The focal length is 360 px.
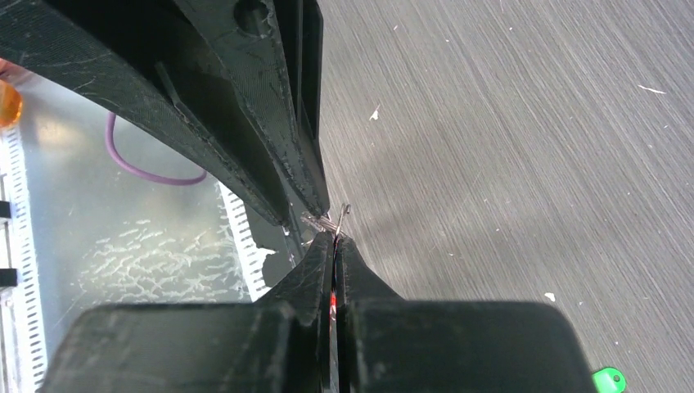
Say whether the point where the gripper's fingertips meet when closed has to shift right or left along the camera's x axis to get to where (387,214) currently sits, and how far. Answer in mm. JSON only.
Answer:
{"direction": "right", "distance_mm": 55}

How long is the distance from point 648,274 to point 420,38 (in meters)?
0.356

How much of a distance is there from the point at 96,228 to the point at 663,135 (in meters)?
0.722

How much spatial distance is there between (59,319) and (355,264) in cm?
60.0

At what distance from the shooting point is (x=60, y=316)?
511 mm

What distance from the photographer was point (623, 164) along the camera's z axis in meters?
0.362

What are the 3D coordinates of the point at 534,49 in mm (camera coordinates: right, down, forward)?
(221, -175, 405)

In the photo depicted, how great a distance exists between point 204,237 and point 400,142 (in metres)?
0.285

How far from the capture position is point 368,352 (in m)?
0.040

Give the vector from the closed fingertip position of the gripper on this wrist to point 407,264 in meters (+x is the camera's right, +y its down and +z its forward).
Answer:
(0.076, 0.053, 0.252)

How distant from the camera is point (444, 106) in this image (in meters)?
0.421

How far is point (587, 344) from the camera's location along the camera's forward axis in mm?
343

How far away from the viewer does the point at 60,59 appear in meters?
0.078

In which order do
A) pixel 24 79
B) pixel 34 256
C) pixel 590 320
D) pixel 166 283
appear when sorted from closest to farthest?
pixel 590 320 → pixel 166 283 → pixel 34 256 → pixel 24 79

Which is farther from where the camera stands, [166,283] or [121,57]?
[166,283]

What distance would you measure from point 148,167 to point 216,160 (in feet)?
1.561

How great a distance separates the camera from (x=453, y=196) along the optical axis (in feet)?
1.314

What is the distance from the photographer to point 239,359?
0.032 metres

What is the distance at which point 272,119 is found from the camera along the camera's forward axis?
0.104 metres

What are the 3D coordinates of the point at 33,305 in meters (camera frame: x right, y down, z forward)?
(-0.466, 0.158, 0.528)

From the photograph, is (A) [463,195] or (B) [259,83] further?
(A) [463,195]

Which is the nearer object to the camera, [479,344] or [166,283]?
[479,344]

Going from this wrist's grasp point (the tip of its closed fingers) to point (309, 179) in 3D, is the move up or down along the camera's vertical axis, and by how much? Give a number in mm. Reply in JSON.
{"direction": "up", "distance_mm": 25}

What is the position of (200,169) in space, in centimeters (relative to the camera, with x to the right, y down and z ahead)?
(-19.8, -4.3, 49.3)

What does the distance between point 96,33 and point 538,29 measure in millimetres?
465

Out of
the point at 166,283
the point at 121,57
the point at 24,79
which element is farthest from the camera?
the point at 24,79

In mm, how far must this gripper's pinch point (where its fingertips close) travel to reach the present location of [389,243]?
268
